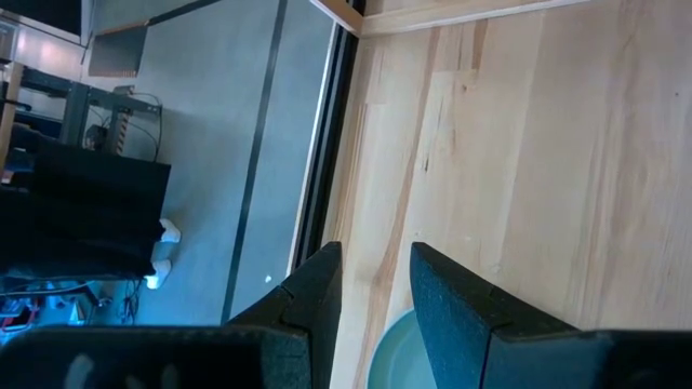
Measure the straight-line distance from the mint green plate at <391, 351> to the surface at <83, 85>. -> Approximately 2.916 meters
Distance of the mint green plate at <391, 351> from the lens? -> Approximately 0.308 meters
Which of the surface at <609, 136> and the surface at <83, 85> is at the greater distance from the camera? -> The surface at <83, 85>
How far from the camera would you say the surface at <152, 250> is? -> Approximately 2.397 meters
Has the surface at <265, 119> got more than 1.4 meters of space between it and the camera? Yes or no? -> Yes
